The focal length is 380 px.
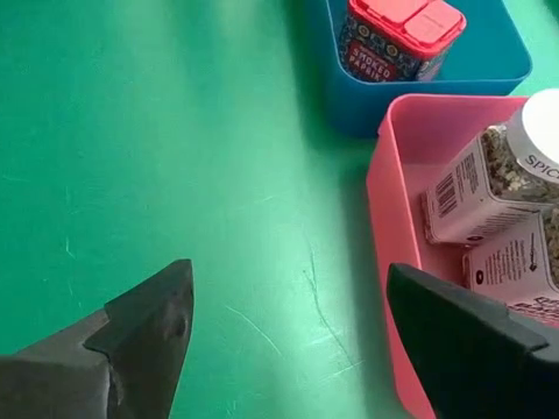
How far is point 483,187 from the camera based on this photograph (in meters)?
0.204

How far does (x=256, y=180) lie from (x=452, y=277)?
14.9cm

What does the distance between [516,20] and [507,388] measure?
42.8 cm

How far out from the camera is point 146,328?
0.069 metres

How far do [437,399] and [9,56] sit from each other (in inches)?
15.15

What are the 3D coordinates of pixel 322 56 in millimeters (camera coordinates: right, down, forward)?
(32, -119, 298)

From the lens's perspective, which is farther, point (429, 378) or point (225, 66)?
point (225, 66)

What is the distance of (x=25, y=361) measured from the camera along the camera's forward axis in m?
0.038

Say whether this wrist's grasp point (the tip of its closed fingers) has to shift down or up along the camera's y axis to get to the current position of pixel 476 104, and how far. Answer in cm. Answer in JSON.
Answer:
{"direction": "up", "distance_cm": 8.4}

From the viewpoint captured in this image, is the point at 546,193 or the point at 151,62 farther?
the point at 151,62

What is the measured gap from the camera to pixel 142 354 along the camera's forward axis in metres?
0.068

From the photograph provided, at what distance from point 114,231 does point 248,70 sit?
6.86 inches

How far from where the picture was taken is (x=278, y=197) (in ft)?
0.906

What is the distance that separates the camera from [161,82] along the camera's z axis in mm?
310

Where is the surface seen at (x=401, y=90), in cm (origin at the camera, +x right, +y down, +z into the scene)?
(7.5, -7.4, 24.1)

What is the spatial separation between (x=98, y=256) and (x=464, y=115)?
10.04 inches

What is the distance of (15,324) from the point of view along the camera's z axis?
222mm

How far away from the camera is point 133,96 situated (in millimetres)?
302

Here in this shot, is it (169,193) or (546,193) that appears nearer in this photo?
(546,193)

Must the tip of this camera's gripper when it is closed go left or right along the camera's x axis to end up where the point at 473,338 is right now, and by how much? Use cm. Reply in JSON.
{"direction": "right", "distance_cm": 3.2}

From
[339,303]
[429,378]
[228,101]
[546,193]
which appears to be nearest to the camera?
[429,378]

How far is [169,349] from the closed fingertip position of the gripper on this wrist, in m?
0.041

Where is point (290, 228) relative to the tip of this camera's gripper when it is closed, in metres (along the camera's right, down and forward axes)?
(0.003, -0.006, 0.158)

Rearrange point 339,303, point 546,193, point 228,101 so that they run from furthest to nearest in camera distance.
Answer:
point 228,101 → point 339,303 → point 546,193

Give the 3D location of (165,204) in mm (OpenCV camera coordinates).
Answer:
(-81, -4, 266)

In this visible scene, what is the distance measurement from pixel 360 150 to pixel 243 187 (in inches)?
3.77

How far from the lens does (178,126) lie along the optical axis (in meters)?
0.294
